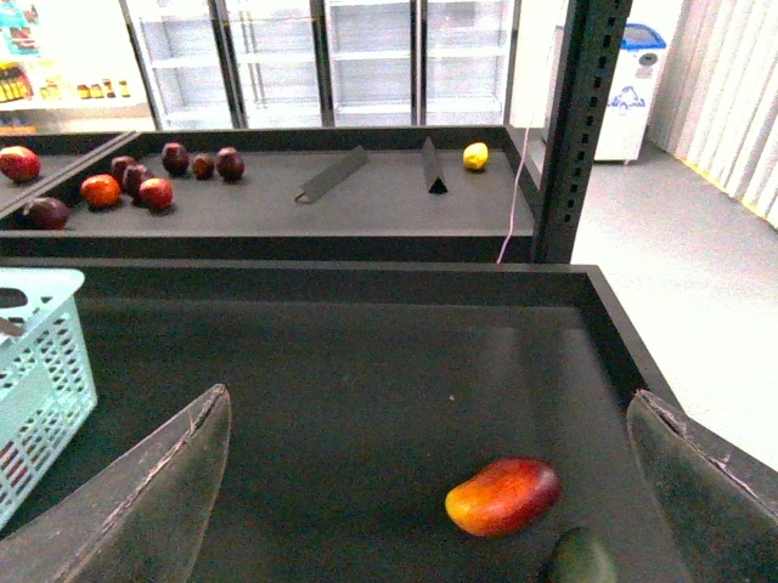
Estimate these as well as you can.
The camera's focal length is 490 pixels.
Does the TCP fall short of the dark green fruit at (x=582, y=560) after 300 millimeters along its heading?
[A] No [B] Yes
[A]
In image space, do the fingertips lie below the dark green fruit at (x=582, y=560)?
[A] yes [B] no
[B]
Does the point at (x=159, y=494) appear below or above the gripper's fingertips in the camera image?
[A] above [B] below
[B]
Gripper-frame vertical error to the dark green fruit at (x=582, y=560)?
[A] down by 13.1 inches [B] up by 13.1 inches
[A]
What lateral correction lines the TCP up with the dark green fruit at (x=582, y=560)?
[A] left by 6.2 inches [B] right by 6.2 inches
[B]
